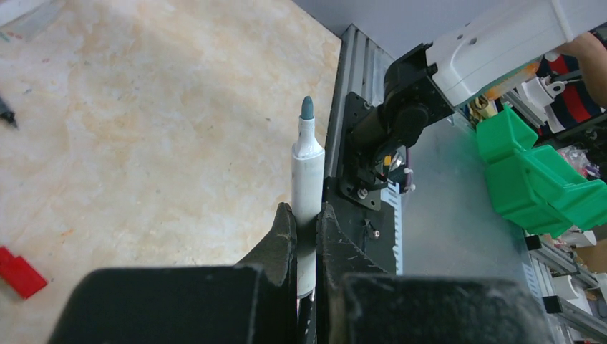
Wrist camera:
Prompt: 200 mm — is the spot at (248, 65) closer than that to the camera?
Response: no

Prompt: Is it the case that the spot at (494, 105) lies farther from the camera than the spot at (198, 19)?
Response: yes

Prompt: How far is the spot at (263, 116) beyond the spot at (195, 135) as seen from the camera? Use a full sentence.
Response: How much farther the spot at (263, 116) is than the spot at (195, 135) from the camera: 66 mm.

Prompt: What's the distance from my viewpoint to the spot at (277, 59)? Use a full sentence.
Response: Measured from the camera, the spot at (277, 59) is 436 mm away.

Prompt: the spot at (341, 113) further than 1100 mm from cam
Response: no

